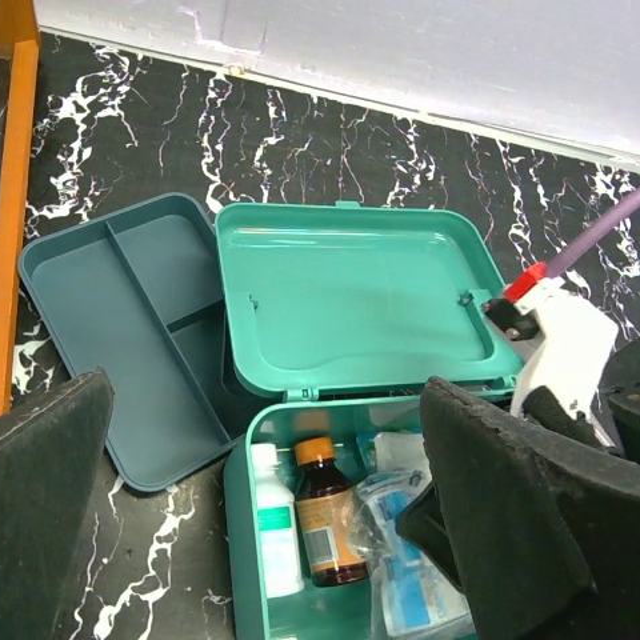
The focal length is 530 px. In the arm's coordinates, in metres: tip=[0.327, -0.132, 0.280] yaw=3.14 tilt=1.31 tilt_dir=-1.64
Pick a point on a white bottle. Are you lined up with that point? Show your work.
White bottle: at (274, 499)
Spot straight below the gripper: (180, 495)
Error right in the image ≈ 0.060 m
Error up in the image ≈ -0.005 m
Image right, in the arm's axes = (cos(yaw), sin(yaw)) = (cos(3.14), sin(3.14)) = (-1.000, 0.002)
Image up, in the arm's axes = (-sin(yaw), cos(yaw)) = (-0.002, -1.000)
Move = error right × image right + error up × image up = 0.060 × (-1.000, 0.002) + (-0.005) × (-0.002, -1.000) = (-0.060, 0.005) m
New position = tip + move = (0.327, -0.132) + (-0.060, 0.005) = (0.267, -0.127) m
Length of the move = √((-0.060)² + 0.005²) = 0.060 m
Lined up (within 0.02 m)? 0.060 ≥ 0.02, so no
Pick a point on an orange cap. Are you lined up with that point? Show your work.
Orange cap: at (312, 450)
Spot straight below the gripper: (180, 495)
Error right in the image ≈ 0.091 m
Error up in the image ≈ 0.031 m
Image right, in the arm's axes = (cos(yaw), sin(yaw)) = (cos(3.14), sin(3.14)) = (-1.000, 0.002)
Image up, in the arm's axes = (-sin(yaw), cos(yaw)) = (-0.002, -1.000)
Move = error right × image right + error up × image up = 0.091 × (-1.000, 0.002) + 0.031 × (-0.002, -1.000) = (-0.091, -0.031) m
New position = tip + move = (0.327, -0.132) + (-0.091, -0.031) = (0.236, -0.163) m
Length of the move = √((-0.091)² + (-0.031)²) = 0.096 m
Lined up (within 0.02 m)? 0.096 ≥ 0.02, so no
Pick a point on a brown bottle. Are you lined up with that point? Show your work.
Brown bottle: at (324, 490)
Spot straight below the gripper: (180, 495)
Error right in the image ≈ 0.097 m
Error up in the image ≈ 0.002 m
Image right, in the arm's axes = (cos(yaw), sin(yaw)) = (cos(3.14), sin(3.14)) = (-1.000, 0.002)
Image up, in the arm's axes = (-sin(yaw), cos(yaw)) = (-0.002, -1.000)
Move = error right × image right + error up × image up = 0.097 × (-1.000, 0.002) + 0.002 × (-0.002, -1.000) = (-0.097, -0.002) m
New position = tip + move = (0.327, -0.132) + (-0.097, -0.002) = (0.230, -0.134) m
Length of the move = √((-0.097)² + (-0.002)²) = 0.097 m
Lined up (within 0.02 m)? 0.097 ≥ 0.02, so no
